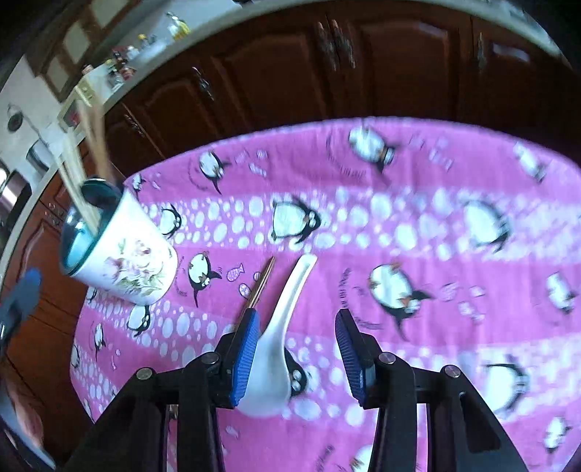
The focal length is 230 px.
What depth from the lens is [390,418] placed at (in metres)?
0.042

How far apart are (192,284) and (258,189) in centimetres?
12.7

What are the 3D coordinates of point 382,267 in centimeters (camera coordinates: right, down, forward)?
(7.4, 2.4, 16.9)

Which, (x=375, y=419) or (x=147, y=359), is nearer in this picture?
(x=375, y=419)

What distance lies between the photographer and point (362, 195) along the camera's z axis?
0.203 m

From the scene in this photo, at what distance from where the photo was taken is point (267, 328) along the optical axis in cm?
16.2

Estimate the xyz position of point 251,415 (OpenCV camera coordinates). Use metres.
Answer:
(-0.030, 0.133, 0.127)

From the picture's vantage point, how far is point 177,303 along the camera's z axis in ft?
0.702

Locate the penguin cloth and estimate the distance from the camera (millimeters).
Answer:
(400, 225), 181 millimeters

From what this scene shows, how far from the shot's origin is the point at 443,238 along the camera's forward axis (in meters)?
0.161

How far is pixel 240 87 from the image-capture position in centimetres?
58.2

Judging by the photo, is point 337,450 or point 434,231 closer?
point 337,450

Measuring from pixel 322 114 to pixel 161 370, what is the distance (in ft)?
2.385

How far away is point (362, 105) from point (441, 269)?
1.969 feet

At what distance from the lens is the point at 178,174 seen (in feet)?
0.957

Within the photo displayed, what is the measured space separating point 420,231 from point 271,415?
191 mm

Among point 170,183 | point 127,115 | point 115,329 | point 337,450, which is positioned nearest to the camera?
point 337,450

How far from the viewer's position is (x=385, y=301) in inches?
6.04
